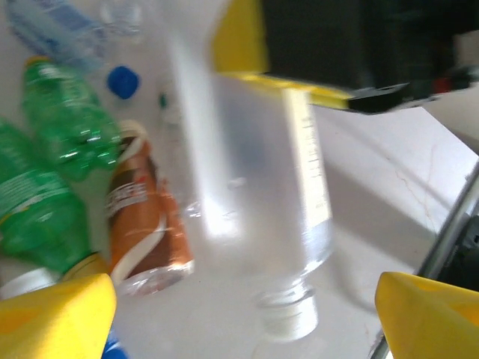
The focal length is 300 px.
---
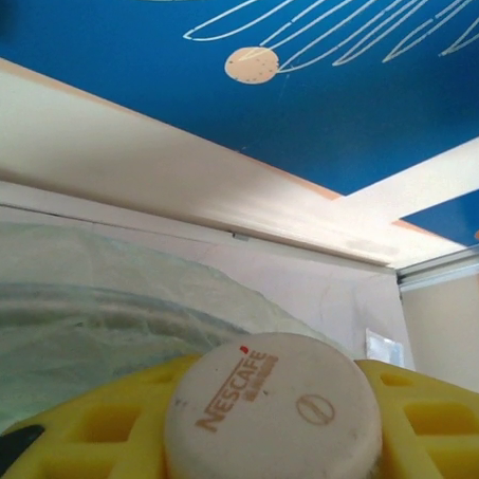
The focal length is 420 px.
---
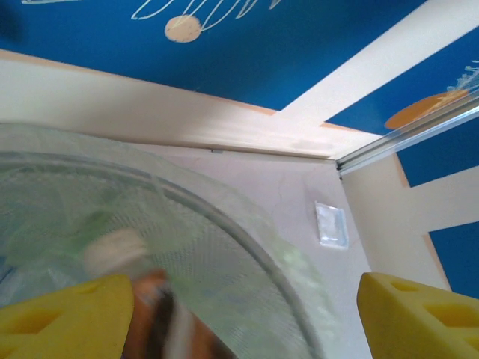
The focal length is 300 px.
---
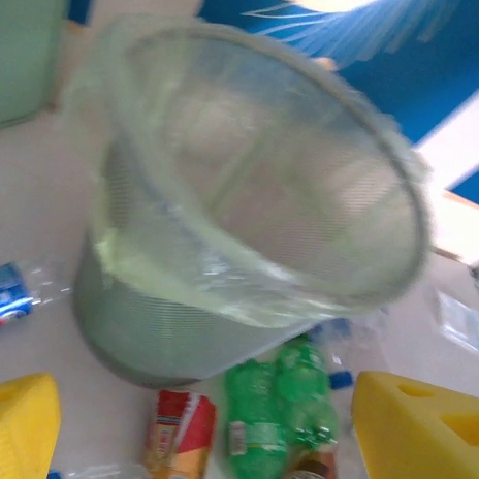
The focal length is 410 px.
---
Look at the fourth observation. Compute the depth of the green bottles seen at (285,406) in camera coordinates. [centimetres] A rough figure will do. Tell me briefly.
Depth: 44 cm.
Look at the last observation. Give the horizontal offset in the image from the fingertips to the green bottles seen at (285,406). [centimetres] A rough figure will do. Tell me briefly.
Should be 9 cm to the right.
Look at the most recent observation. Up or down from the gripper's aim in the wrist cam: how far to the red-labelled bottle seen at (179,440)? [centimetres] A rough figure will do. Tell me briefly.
The red-labelled bottle seen at (179,440) is 25 cm down.
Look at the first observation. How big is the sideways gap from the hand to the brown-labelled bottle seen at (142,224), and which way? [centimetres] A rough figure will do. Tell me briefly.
For the brown-labelled bottle seen at (142,224): 7 cm to the left.
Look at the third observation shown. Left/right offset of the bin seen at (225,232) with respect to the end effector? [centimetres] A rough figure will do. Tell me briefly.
1 cm to the left to line up with the bin seen at (225,232).
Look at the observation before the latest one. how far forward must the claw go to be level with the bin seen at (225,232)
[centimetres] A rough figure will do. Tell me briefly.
6 cm from the fingertips.
